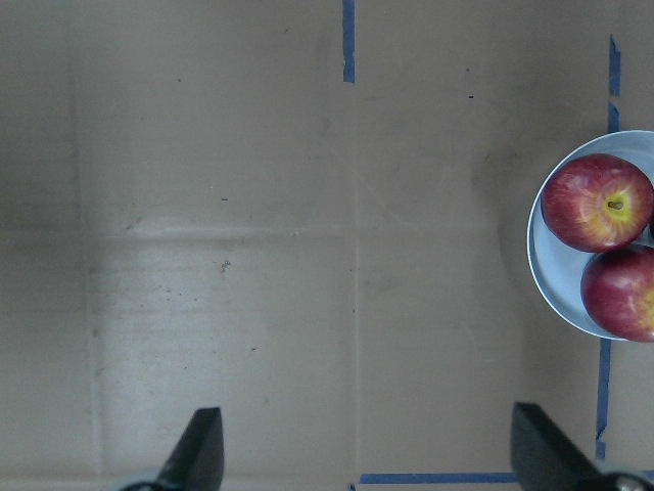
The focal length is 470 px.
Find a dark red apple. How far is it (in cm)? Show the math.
Location: (598, 198)
Edge pixels: (562, 166), (634, 239)
Size in pixels = sqrt((634 - 562)**2 + (239 - 166)**2) = 103 px
Actual size ~ 7.7 cm
Depth = focal length * actual size / size in pixels = 470 * 7.7 / 103 = 35.1 cm
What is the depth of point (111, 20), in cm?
42.0
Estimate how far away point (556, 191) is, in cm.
37.9
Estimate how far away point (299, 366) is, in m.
0.45
